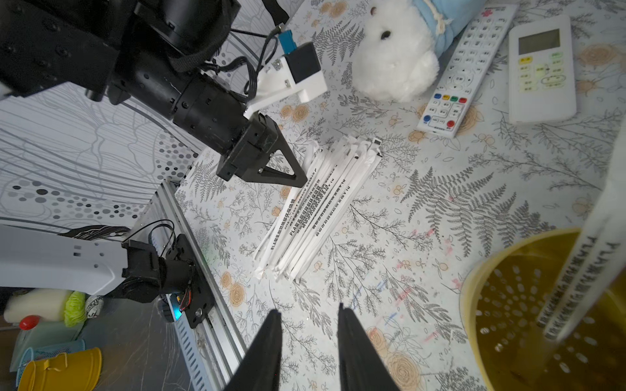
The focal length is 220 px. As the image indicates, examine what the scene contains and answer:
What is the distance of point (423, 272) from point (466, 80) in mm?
243

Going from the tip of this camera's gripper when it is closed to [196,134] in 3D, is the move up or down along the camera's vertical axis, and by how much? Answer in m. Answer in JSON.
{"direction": "up", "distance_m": 0.107}

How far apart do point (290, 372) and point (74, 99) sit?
642 millimetres

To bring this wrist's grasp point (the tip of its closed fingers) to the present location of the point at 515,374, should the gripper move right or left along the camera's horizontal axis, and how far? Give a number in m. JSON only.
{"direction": "right", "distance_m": 0.178}

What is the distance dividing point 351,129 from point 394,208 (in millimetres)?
151

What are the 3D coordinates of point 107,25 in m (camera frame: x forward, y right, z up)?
(0.154, -0.143, 0.112)

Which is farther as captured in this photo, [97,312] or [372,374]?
[97,312]

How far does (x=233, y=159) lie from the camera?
218 mm

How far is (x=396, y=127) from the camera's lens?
342mm

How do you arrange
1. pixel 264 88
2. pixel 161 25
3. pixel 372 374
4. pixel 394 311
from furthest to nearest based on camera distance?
pixel 394 311 → pixel 264 88 → pixel 161 25 → pixel 372 374

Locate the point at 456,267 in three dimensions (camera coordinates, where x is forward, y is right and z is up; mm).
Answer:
(260, 174, -79)

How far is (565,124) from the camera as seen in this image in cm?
24.5

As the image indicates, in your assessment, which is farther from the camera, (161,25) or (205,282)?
(205,282)

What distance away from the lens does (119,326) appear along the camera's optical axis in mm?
563

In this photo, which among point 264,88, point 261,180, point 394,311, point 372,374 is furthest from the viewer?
point 394,311

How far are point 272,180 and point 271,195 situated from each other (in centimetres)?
17.2

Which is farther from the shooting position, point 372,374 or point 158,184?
point 158,184

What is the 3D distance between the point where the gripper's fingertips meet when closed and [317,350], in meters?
0.267

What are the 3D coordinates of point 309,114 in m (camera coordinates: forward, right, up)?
(0.440, -0.002, 0.152)

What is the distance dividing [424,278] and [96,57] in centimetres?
36.6

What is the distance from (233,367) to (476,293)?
15.61 inches

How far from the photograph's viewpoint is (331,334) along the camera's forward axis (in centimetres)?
30.9

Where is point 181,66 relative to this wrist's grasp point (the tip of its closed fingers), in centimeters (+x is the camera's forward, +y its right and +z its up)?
(9.1, -11.1, 15.3)

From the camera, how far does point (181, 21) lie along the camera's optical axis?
0.169 metres

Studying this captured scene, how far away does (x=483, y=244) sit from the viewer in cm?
25.3

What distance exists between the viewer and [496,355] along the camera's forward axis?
203 millimetres

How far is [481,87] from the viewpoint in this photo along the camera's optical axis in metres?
0.298
